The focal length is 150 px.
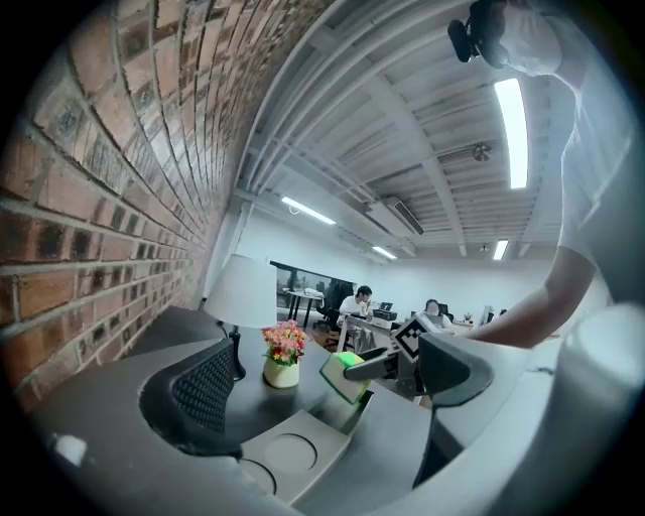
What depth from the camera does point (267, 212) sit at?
3314mm

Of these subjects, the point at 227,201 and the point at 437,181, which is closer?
the point at 437,181

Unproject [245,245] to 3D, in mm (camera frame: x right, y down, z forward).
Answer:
(-1832, -335, 3332)

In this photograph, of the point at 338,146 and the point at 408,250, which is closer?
the point at 338,146

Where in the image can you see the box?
[292, 459]

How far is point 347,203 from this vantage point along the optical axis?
271.3cm

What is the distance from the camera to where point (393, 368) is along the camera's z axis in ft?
0.73

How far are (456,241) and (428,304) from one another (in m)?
2.93

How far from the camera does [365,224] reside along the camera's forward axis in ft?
12.14

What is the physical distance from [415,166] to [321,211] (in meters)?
2.24

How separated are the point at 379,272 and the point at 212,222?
485.9 cm

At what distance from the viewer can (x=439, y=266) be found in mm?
3784

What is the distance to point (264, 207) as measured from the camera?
10.148 ft

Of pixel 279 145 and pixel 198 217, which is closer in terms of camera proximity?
pixel 198 217

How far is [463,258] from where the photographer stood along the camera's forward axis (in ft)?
11.04

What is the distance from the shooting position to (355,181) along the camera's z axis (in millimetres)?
2334

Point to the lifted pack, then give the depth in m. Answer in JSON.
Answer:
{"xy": [343, 371], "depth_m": 0.256}

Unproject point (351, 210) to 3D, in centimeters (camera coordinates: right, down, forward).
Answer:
(54.1, -97.3, 287.6)

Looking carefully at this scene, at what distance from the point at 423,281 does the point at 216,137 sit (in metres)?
5.05
